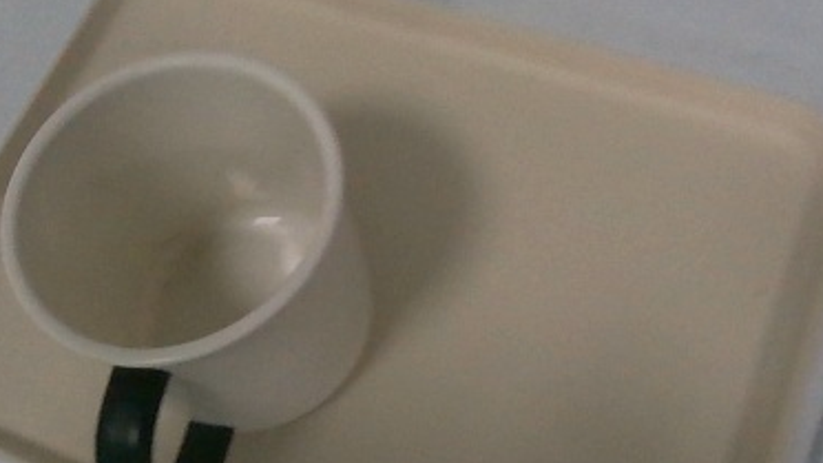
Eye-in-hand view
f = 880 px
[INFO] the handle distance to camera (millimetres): 232
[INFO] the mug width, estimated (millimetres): 82
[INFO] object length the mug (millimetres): 116
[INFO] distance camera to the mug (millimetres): 322
